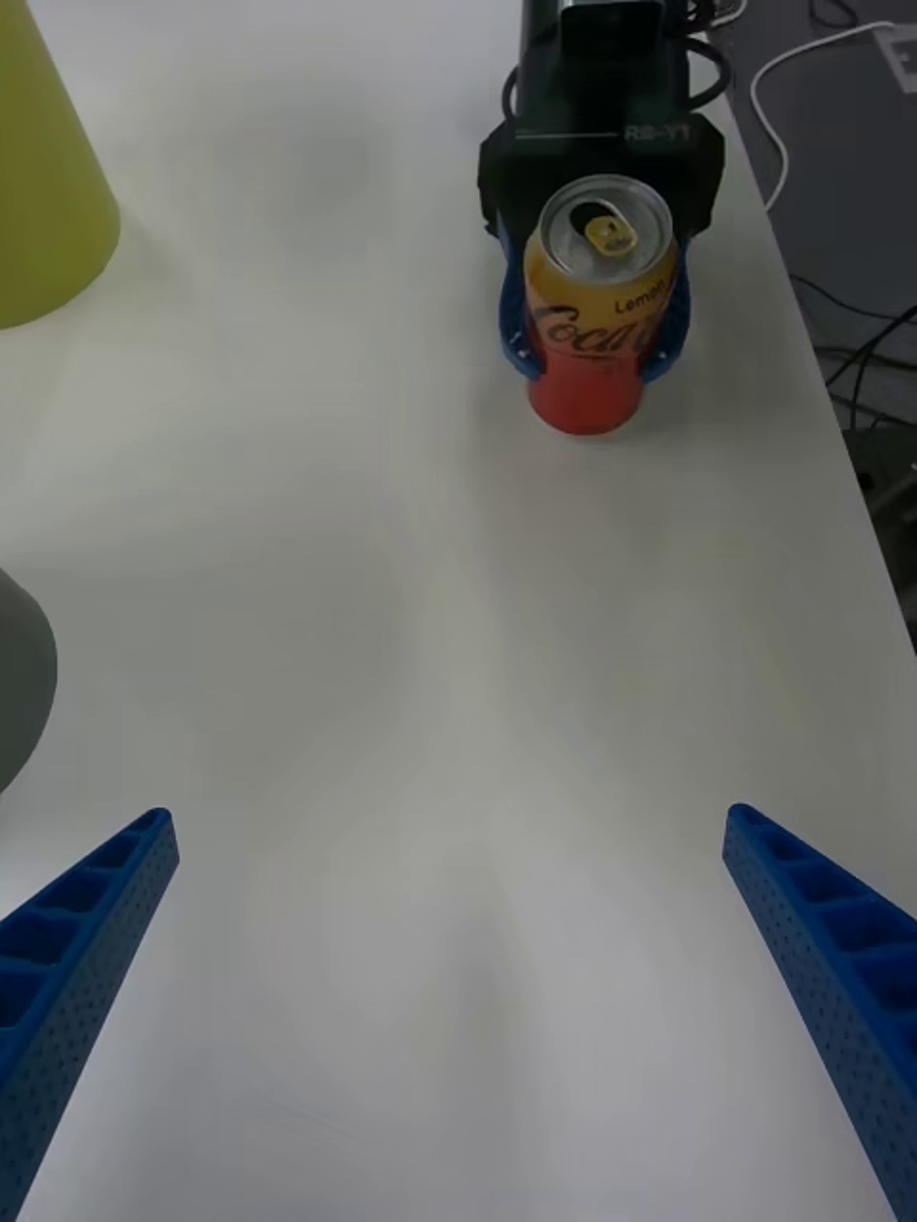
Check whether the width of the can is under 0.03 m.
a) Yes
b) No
b) No
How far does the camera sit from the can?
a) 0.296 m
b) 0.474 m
a) 0.296 m
